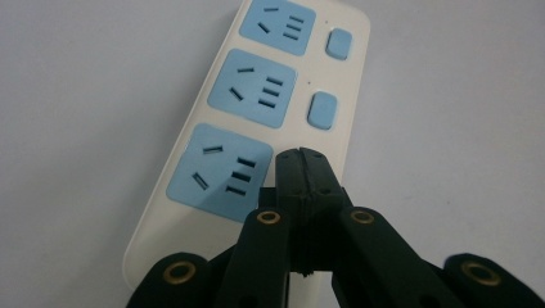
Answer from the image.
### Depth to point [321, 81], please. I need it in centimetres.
Roughly 13.5 centimetres.

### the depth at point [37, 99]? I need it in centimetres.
The depth is 14.1 centimetres.

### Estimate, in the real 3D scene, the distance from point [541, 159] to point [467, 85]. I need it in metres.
About 0.066 metres, straight-line.

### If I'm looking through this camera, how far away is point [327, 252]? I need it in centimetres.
Roughly 7.8 centimetres.

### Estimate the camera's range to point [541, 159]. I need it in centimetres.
About 18.0 centimetres from the camera.

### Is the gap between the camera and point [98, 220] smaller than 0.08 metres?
No

